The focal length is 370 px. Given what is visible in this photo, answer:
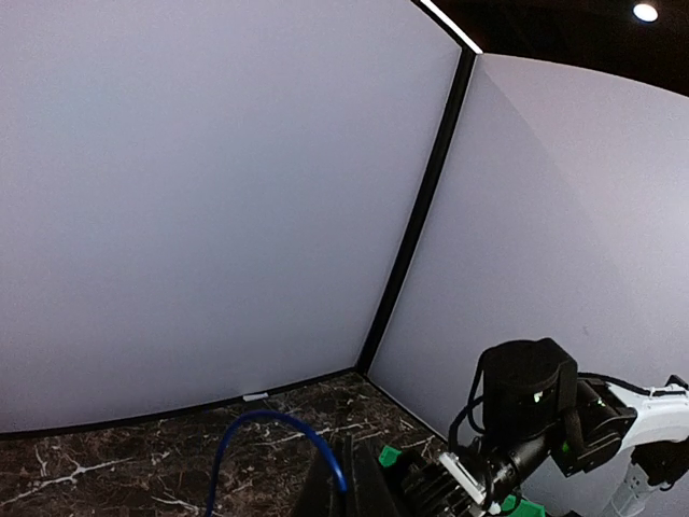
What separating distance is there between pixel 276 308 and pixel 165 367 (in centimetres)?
26.2

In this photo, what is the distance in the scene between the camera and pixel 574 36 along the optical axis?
2.314 meters

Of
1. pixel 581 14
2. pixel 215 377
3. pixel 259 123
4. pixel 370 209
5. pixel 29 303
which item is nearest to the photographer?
pixel 29 303

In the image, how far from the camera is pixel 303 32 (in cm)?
54.2

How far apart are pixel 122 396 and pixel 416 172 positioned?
831mm

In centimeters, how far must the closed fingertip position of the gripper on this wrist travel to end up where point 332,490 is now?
2.3

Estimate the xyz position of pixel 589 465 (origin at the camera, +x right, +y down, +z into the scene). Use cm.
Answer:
(20.7, 16.8, 21.9)

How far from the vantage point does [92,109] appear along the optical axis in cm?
39.1

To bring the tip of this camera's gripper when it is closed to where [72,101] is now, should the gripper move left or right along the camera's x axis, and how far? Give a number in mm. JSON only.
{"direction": "left", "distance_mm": 347}

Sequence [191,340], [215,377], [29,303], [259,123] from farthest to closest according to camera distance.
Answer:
[215,377] > [191,340] > [259,123] > [29,303]

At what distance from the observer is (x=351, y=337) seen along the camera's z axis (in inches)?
39.54

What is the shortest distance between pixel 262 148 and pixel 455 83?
55.9 centimetres

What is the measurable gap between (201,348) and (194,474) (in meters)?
0.245

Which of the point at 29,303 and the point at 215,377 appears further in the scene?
the point at 215,377

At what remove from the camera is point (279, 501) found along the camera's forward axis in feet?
1.771

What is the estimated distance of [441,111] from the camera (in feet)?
2.841

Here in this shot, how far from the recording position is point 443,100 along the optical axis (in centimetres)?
84.9

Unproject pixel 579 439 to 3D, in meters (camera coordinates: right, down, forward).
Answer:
(0.188, 0.139, 0.218)

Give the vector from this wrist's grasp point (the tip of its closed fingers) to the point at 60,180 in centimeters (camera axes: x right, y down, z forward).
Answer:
(-37.7, -16.2, 30.7)

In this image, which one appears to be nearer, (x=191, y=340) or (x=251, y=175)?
(x=251, y=175)

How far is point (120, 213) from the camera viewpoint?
480 mm

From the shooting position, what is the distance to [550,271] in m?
0.713

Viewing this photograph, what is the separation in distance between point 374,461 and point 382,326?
0.983 meters

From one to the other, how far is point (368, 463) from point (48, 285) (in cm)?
56.4

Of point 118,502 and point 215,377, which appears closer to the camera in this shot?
point 118,502

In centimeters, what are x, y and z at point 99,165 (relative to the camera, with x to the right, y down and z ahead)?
(-32.8, -13.1, 43.0)

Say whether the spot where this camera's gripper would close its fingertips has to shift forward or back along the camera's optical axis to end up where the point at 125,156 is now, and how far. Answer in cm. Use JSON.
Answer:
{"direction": "forward", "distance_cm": 36.0}
